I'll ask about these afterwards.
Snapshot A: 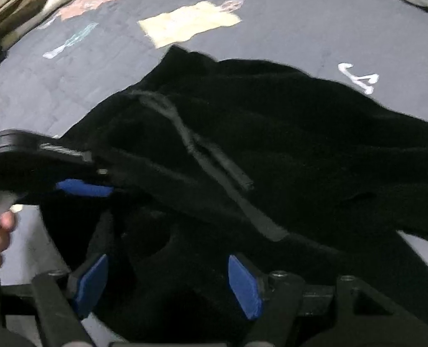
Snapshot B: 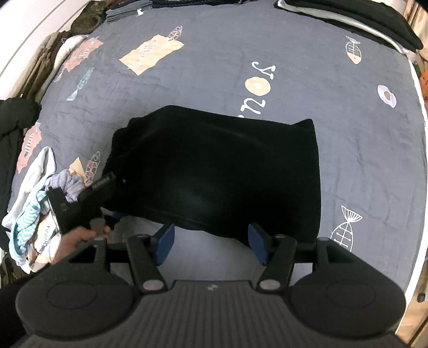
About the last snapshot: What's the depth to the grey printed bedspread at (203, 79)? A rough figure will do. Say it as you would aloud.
four hundred seventy-two millimetres
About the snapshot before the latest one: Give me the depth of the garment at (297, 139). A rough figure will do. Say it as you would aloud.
three hundred thirty-five millimetres
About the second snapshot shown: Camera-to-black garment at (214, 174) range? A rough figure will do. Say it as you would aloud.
three hundred thirty-nine millimetres
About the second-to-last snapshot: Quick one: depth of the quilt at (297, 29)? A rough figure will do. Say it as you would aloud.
five hundred thirty-one millimetres
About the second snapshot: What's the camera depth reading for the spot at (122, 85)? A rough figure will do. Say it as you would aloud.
five hundred forty millimetres
